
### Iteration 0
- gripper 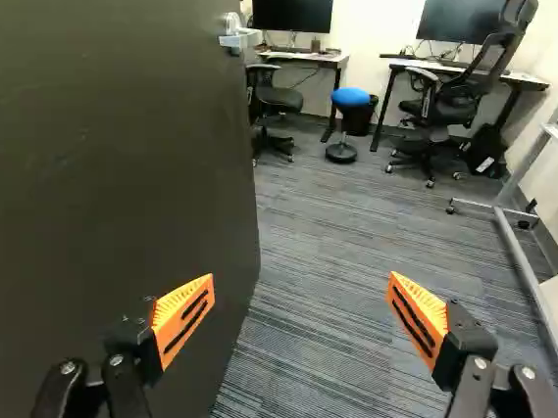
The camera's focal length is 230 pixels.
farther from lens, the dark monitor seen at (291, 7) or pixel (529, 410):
the dark monitor seen at (291, 7)
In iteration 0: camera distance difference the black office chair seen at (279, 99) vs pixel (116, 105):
1.63 meters
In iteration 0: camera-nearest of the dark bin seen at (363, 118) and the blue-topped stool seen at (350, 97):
the blue-topped stool

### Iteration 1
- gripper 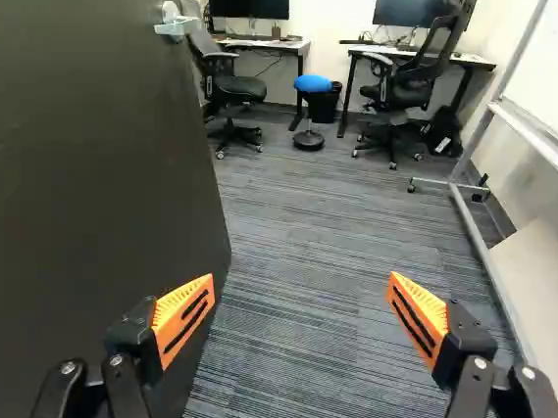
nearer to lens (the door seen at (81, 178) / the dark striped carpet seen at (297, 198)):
the door

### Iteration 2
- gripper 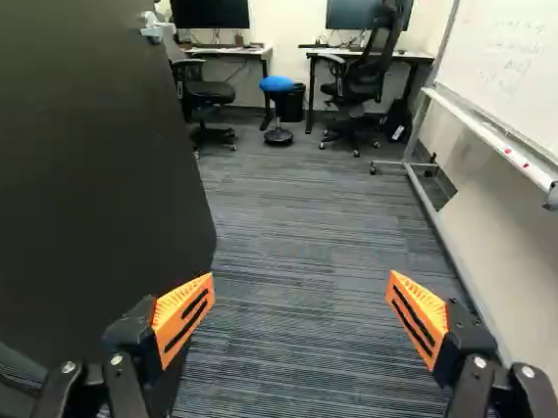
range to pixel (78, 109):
0.46 meters
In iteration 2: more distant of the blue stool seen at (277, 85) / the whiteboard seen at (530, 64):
the blue stool
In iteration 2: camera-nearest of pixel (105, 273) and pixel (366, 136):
pixel (105, 273)
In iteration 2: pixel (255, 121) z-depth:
3.18 meters
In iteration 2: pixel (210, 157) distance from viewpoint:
2.34 meters
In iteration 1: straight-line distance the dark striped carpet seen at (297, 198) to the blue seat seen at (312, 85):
0.97 meters
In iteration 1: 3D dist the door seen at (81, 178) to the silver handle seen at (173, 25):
0.42 meters
